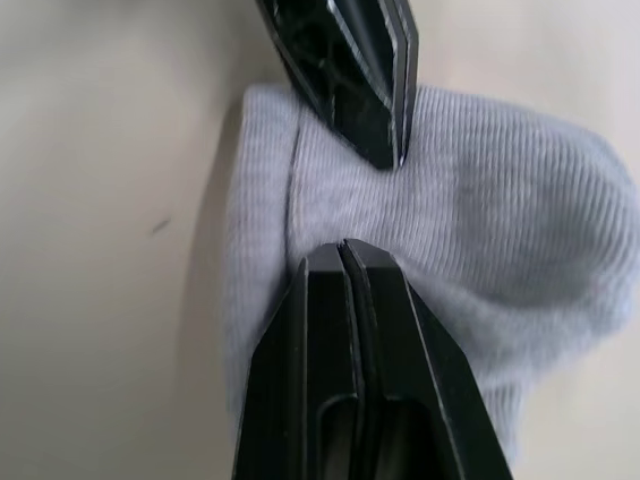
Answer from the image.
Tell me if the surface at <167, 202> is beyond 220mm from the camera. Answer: no
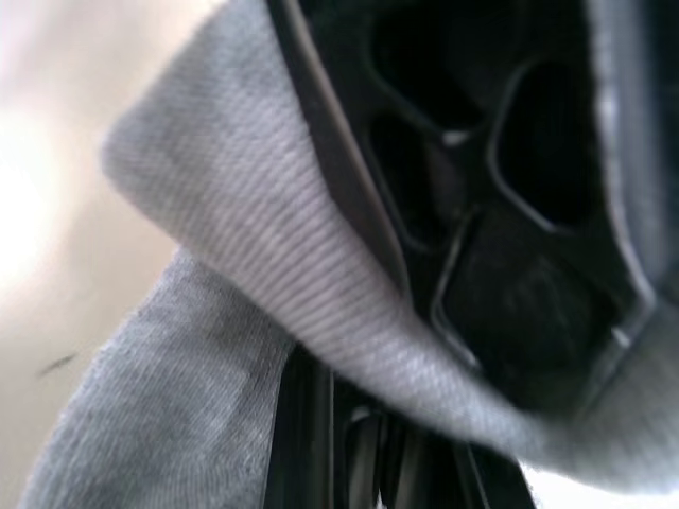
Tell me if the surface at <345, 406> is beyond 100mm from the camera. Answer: no
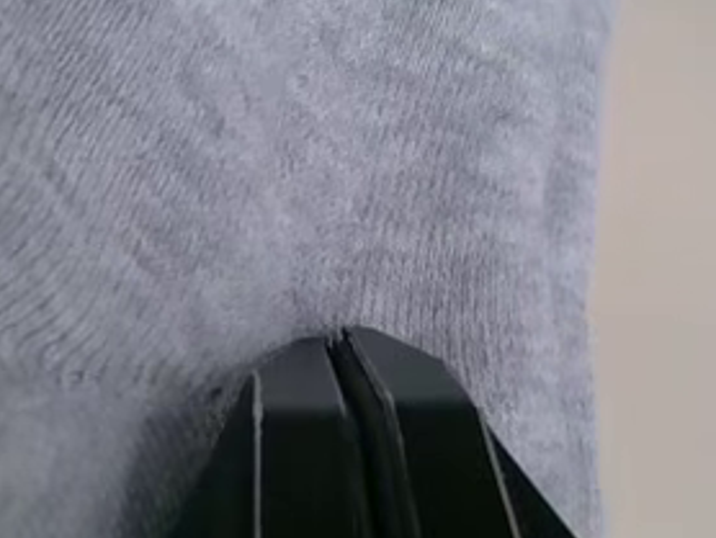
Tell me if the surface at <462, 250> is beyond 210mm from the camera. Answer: no
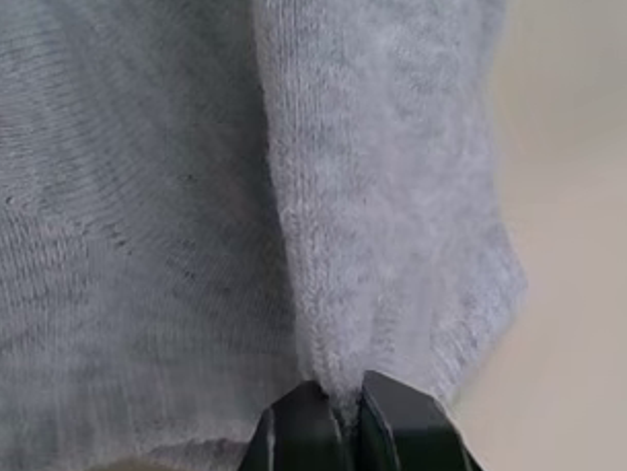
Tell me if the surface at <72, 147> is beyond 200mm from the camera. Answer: no
